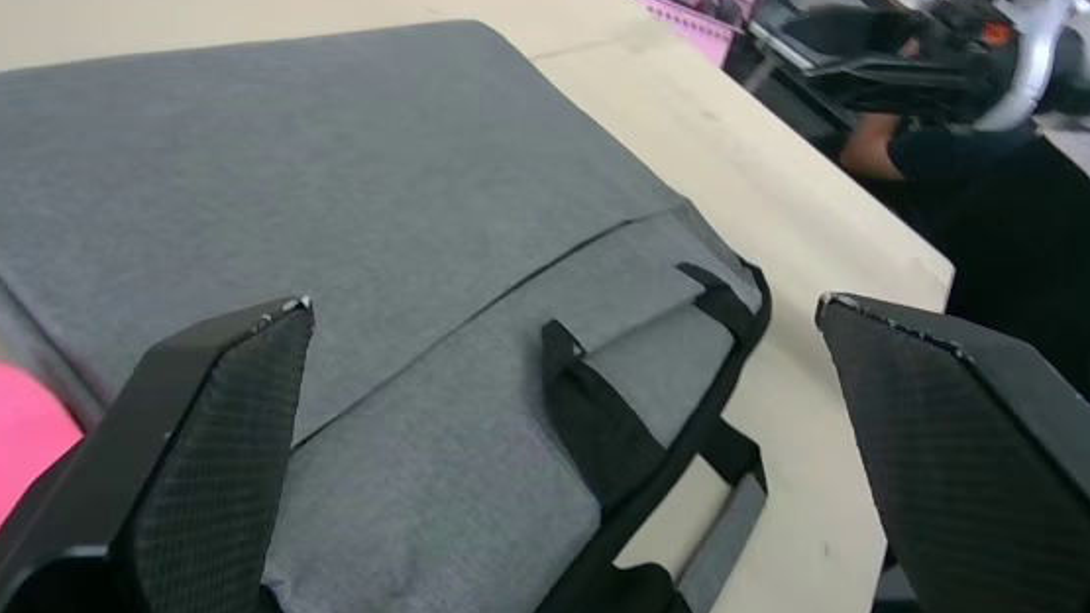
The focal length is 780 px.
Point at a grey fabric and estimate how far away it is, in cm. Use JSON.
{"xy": [442, 551], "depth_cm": 23.0}
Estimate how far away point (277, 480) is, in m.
0.09
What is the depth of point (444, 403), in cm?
26.5
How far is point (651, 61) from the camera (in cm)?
76.3
